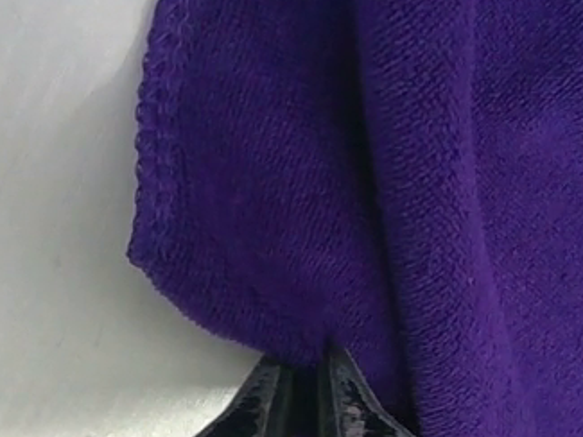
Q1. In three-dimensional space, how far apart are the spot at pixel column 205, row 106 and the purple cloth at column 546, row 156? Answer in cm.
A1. About 7.2 cm

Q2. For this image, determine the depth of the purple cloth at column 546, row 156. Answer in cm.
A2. About 15.6 cm

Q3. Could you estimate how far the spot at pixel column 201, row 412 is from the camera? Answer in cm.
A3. About 14.6 cm

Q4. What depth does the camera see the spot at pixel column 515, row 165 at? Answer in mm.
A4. About 155 mm

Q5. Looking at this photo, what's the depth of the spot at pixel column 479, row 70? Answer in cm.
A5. About 14.5 cm

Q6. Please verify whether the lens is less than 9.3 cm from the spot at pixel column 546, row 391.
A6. Nope

